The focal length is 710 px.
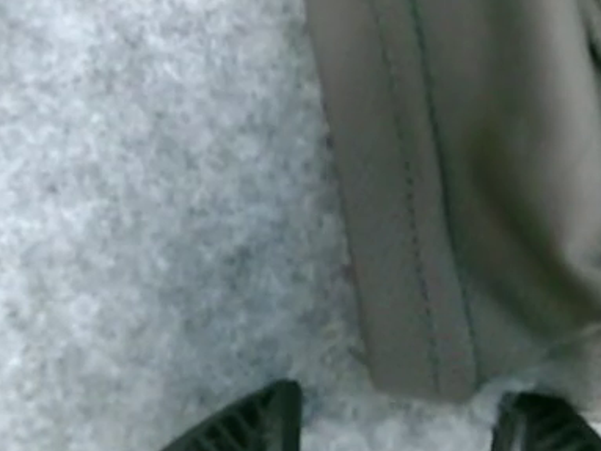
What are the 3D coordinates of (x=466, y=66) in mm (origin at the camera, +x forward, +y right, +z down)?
(118, 28, -26)

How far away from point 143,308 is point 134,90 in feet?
0.118

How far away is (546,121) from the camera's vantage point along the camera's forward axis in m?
0.111

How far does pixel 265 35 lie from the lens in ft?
0.404

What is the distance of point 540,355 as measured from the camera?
11.2 cm

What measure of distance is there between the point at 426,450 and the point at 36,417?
0.064 metres

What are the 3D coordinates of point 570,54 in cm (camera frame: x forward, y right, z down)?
(11.0, 4.2, -2.7)

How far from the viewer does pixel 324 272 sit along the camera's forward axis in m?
0.121

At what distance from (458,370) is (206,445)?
4.3 cm

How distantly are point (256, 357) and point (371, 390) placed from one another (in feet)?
0.067

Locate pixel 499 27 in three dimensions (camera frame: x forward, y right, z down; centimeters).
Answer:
(11.4, 3.2, -3.2)

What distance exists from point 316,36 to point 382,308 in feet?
0.154

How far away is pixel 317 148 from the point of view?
0.122m

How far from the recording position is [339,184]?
0.395ft

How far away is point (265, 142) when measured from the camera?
0.122 metres

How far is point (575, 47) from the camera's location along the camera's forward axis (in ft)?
0.363

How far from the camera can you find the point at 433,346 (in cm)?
11.8

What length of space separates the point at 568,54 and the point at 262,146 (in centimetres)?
5.2
